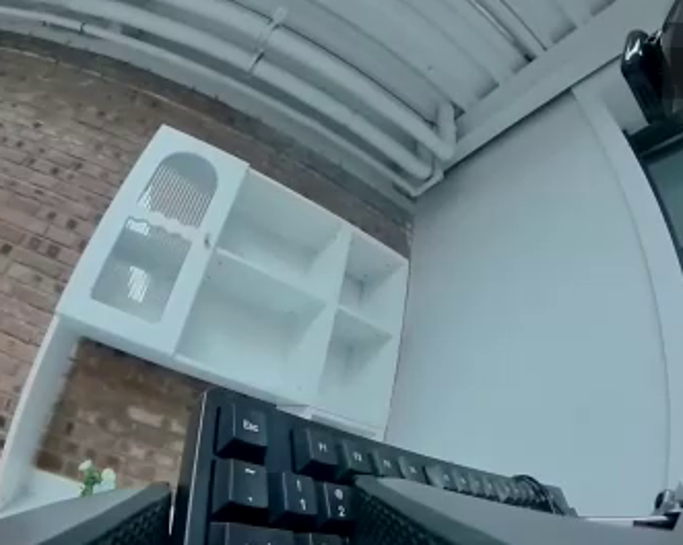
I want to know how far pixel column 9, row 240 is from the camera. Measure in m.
around 0.659m
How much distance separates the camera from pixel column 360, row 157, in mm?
around 1579mm
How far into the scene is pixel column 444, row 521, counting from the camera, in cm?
around 7.0cm
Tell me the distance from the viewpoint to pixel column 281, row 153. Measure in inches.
around 57.7in
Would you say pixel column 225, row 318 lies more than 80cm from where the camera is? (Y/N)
Y
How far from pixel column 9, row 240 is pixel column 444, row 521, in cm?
around 125.3cm
